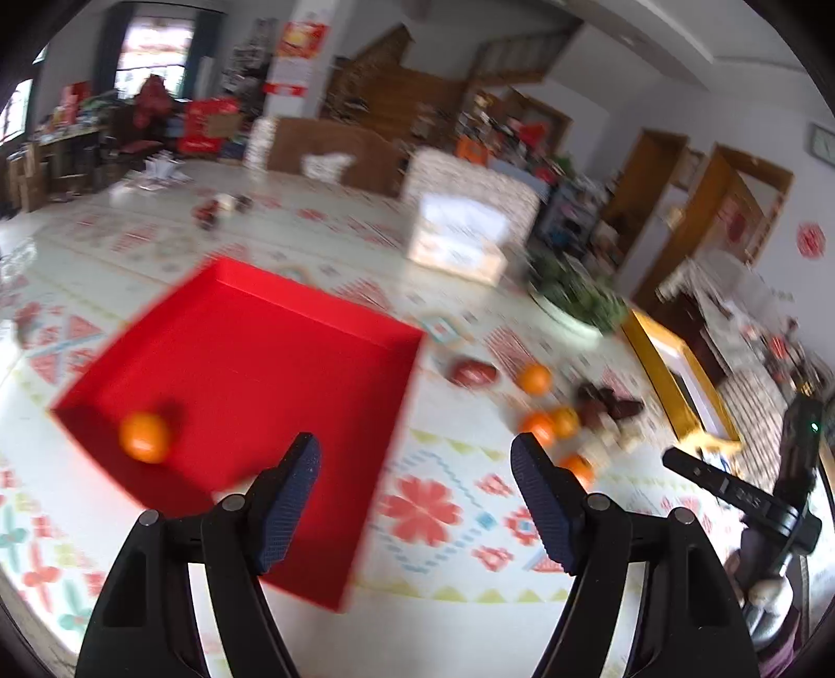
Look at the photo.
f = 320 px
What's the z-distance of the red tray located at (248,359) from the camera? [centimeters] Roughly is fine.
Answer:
24 cm
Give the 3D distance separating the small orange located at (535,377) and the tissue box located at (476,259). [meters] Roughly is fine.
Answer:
0.22 m
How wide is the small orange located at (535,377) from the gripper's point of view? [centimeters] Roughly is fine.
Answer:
3 cm
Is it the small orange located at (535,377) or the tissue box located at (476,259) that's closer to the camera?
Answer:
the small orange
